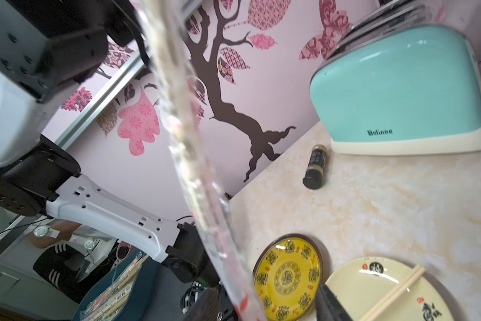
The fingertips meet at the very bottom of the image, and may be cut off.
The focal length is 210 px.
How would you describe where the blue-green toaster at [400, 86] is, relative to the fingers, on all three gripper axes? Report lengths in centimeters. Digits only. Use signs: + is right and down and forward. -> (19.3, -6.5, 26.4)
